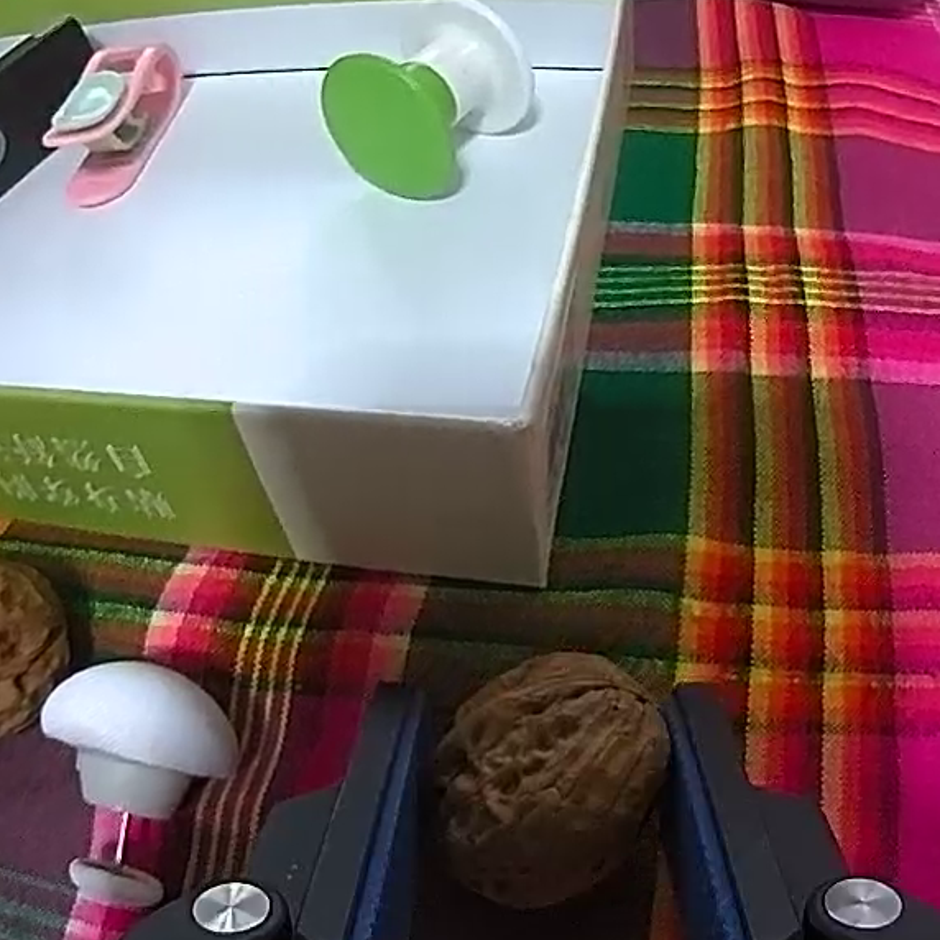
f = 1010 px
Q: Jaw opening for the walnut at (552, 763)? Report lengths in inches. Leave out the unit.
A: 0.9
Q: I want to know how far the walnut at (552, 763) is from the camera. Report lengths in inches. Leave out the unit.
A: 4.0
